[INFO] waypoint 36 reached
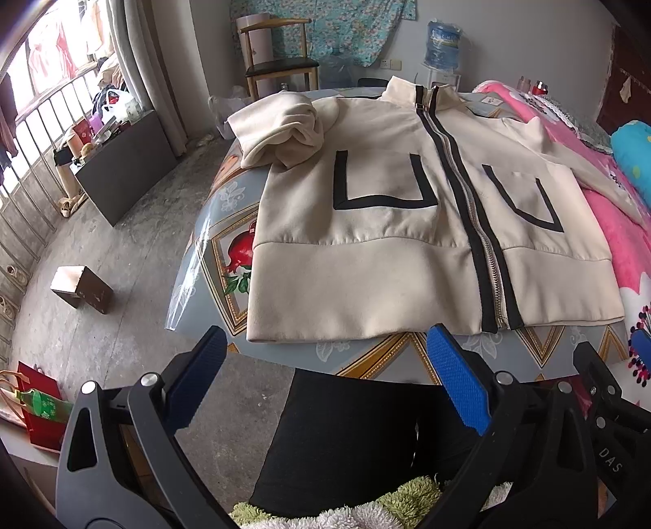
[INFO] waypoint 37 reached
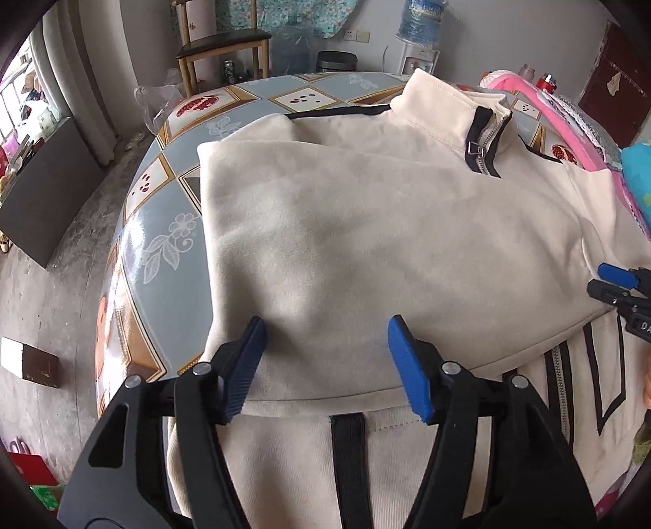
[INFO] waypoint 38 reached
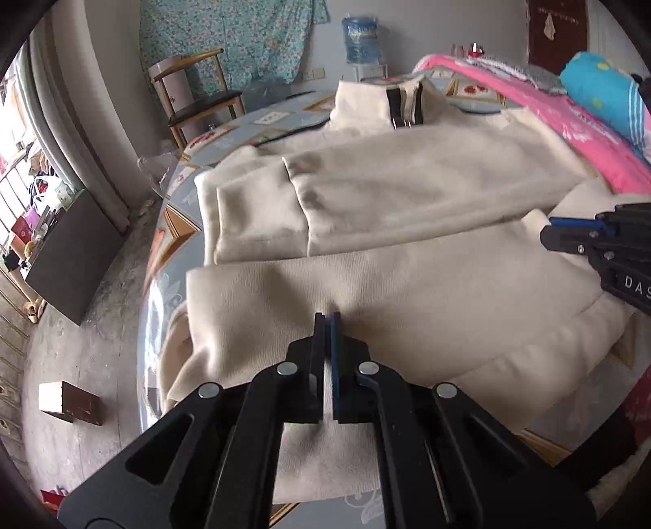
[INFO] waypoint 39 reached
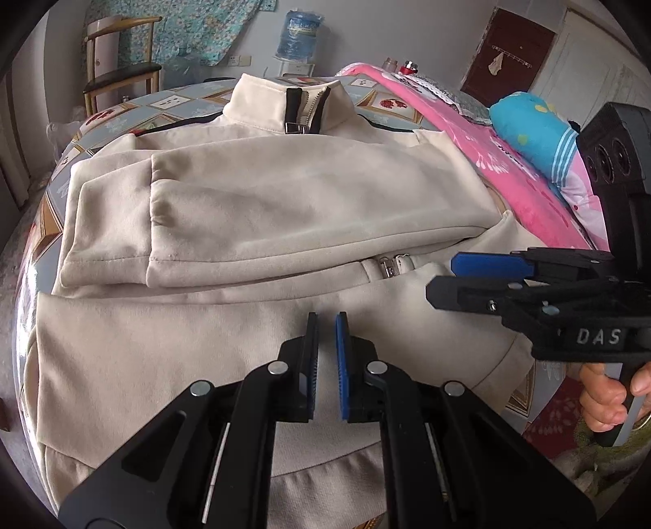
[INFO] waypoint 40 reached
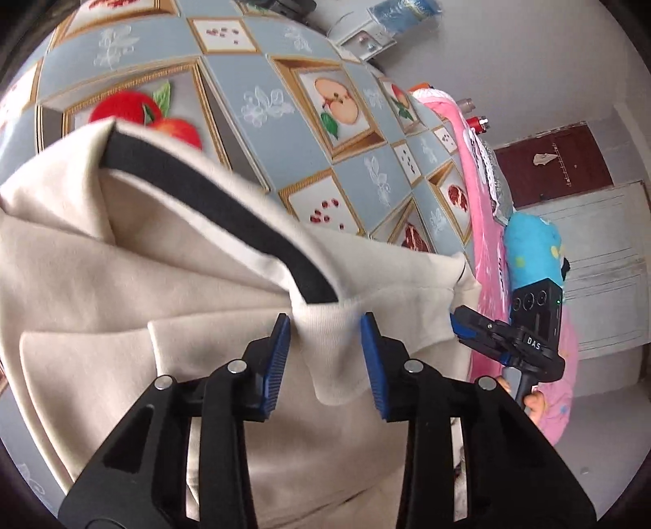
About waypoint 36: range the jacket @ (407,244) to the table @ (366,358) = 10.5cm.
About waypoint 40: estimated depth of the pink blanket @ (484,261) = 46.3cm.
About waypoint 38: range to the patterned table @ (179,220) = 24.3cm.
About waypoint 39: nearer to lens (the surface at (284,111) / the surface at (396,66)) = The surface at (284,111).
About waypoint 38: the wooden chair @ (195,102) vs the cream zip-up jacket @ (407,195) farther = The wooden chair.
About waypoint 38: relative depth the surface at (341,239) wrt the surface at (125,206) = -103.8cm.
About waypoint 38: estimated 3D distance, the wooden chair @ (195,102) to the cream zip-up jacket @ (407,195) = 154.6cm.
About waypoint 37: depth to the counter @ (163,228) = 15.7cm.
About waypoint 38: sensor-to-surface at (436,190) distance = 19.4cm.
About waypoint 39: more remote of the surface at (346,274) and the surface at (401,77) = The surface at (401,77).
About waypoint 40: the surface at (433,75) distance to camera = 149.1cm.
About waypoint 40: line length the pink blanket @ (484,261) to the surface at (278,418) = 50.8cm.
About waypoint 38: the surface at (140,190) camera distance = 124.0cm.
